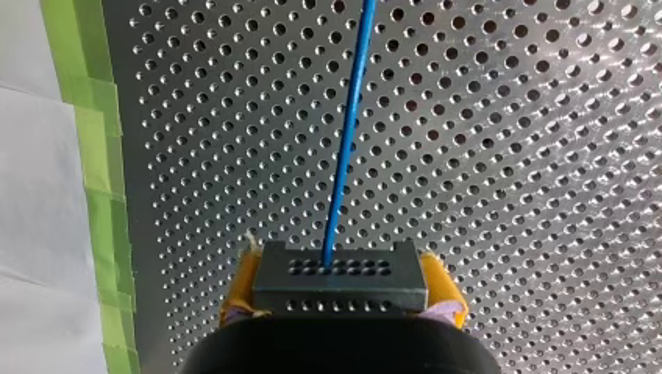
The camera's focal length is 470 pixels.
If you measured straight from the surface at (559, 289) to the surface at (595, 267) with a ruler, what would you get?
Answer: 1.3 in.
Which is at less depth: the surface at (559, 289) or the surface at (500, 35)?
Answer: The surface at (500, 35).
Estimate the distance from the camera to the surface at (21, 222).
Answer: 19.2 in.
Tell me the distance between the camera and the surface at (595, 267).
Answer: 15.3 in.
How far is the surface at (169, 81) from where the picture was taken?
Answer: 14.5 in.
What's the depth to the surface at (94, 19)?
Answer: 13.8 in.
